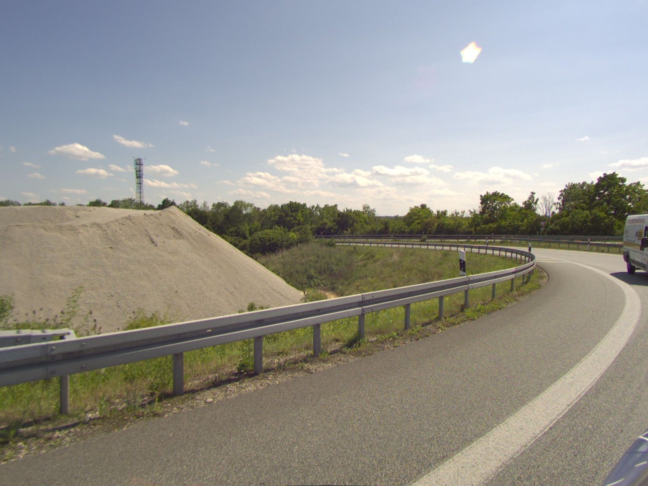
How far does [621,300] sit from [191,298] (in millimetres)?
25716

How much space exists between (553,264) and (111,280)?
27.9 meters

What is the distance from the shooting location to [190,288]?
98.0 ft

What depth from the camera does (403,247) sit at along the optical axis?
58.8 m

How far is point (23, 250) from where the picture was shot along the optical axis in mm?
26688

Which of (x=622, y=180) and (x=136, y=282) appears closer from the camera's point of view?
(x=136, y=282)

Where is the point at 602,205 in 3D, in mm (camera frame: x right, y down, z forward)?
(42002, -5502, 60174)

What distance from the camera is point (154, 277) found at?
2905 cm

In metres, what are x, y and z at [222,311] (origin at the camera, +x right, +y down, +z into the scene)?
(-7.39, 4.83, 29.57)

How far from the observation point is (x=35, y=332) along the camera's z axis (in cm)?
2240

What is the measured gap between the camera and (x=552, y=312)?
8.60m

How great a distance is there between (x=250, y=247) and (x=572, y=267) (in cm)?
6166

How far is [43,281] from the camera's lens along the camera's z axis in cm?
2517

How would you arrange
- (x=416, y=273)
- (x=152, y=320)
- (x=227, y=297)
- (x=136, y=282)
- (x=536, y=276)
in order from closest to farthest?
(x=536, y=276) → (x=152, y=320) → (x=136, y=282) → (x=227, y=297) → (x=416, y=273)

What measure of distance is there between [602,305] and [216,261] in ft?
99.5

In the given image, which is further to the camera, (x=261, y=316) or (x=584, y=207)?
(x=584, y=207)

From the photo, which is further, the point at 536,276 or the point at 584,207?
the point at 584,207

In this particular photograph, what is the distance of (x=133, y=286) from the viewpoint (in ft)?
90.5

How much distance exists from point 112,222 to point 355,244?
4655cm

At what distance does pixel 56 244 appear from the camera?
28.0m

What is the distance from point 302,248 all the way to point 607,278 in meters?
48.9

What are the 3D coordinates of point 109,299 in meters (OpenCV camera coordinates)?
(-13.75, 3.46, 25.99)

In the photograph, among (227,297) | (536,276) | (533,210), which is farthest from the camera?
(533,210)
